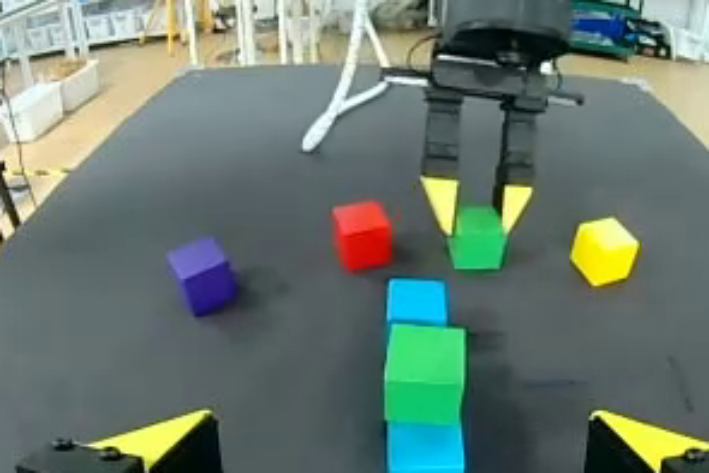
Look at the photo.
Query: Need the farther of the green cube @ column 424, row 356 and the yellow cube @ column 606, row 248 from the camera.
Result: the yellow cube
